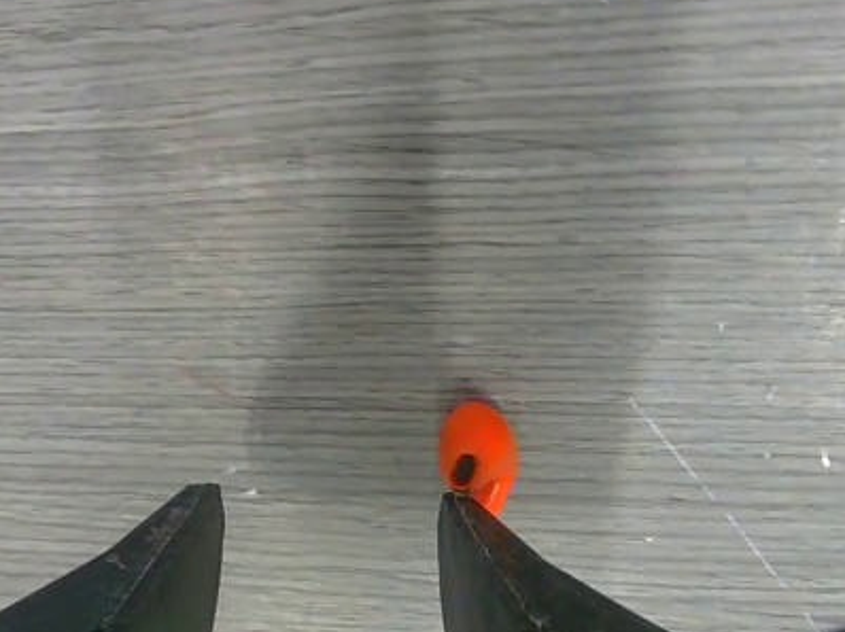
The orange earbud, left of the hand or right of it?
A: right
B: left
A: right
